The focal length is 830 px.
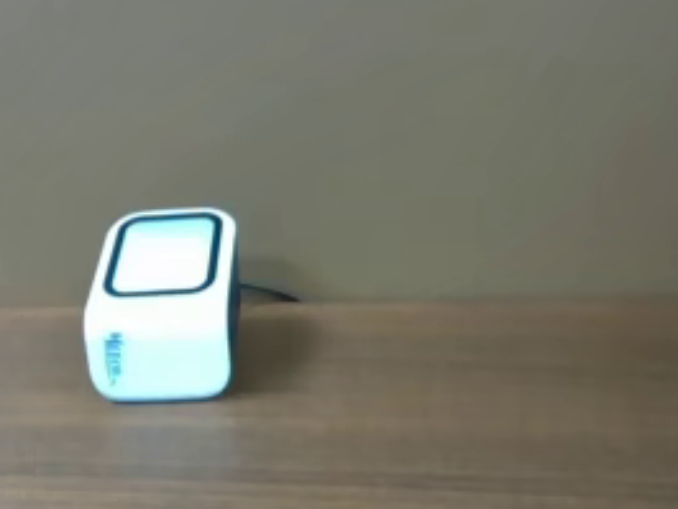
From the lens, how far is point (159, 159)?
0.61 metres

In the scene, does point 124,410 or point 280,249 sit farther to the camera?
point 280,249

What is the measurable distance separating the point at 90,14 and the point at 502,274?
342mm

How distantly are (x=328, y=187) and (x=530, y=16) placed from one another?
0.17m

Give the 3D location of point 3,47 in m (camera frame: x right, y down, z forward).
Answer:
(-0.236, -0.145, 0.590)

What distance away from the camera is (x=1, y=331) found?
2.047 ft

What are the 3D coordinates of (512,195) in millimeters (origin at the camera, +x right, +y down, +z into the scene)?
(121, -40, 591)

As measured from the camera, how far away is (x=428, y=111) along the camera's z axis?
57.5cm

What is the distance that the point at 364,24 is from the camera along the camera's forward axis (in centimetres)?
55.9

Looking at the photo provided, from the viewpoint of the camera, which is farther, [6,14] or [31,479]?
[6,14]

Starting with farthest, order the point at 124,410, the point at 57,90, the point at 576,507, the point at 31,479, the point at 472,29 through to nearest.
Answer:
1. the point at 57,90
2. the point at 472,29
3. the point at 124,410
4. the point at 31,479
5. the point at 576,507

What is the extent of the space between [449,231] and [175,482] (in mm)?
278

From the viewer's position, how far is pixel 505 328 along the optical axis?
57.6 cm

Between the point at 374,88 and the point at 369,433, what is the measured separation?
239mm

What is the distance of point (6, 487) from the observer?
17.03 inches

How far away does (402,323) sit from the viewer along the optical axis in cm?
59.5

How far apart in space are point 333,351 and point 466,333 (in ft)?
0.30

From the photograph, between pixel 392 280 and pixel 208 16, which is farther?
pixel 392 280

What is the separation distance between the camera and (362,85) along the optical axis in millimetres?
573

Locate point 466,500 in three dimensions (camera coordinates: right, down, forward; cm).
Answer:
(6.3, 12.1, 40.1)

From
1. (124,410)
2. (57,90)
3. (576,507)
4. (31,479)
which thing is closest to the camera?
(576,507)

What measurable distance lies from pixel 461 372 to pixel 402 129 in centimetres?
17.4

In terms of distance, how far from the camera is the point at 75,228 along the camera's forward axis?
638 millimetres
